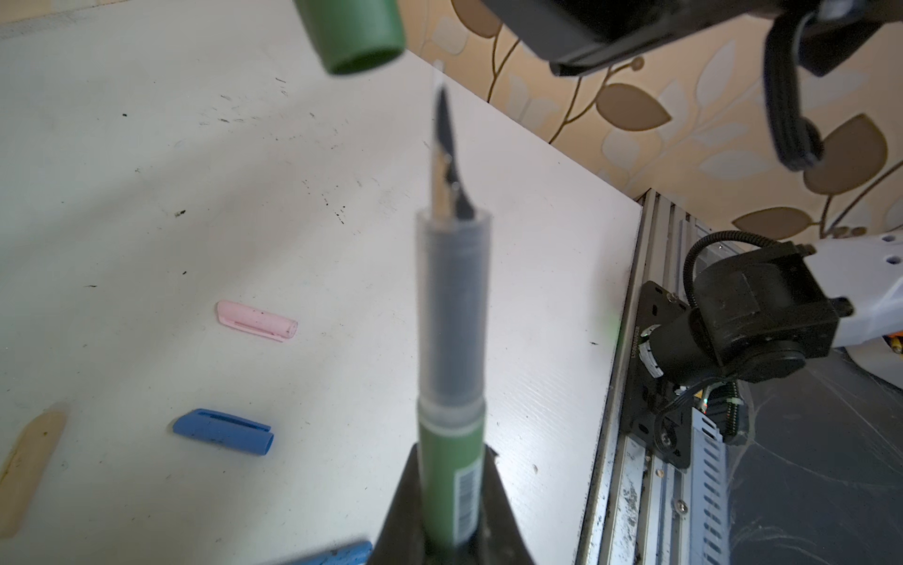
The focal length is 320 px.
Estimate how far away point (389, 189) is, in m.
0.362
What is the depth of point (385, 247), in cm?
32.3
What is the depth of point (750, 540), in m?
0.284
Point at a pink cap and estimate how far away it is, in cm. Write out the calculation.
Pixel: (240, 316)
Opposite edges: (217, 310), (295, 333)
Apparent span = sqrt((295 - 217)**2 + (333 - 310)**2) = 81 px
True span ~ 6.0 cm
Distance from the camera = focal length * true span / apparent span = 320 * 6.0 / 81 = 23.7 cm
